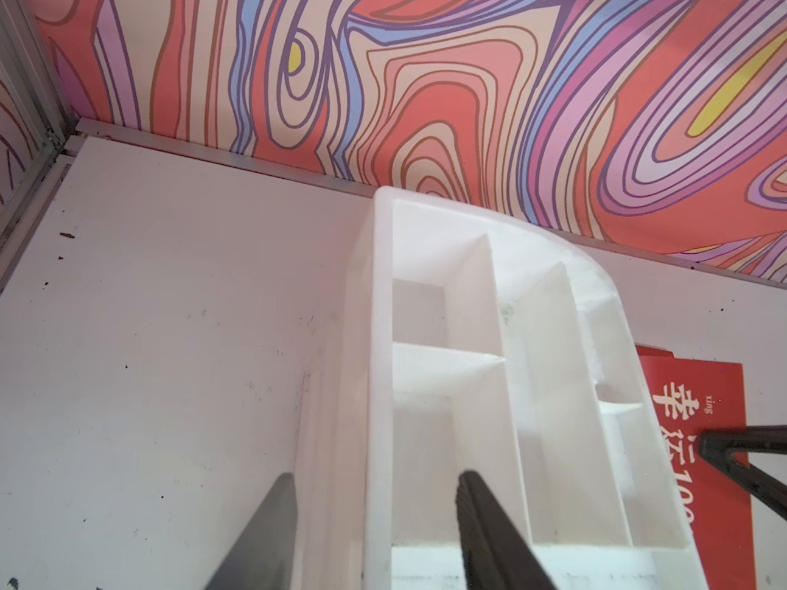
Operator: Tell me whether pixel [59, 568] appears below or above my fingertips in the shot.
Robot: In the shot, pixel [59, 568] is below the fingertips.
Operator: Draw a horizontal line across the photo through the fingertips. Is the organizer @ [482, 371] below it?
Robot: No.
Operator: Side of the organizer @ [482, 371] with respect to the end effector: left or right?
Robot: Right, that's it.
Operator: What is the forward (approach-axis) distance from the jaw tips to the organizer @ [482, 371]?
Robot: Approximately 7.9cm.
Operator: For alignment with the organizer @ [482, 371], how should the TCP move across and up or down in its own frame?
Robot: The gripper should go 4.6cm right and 3.3cm down.
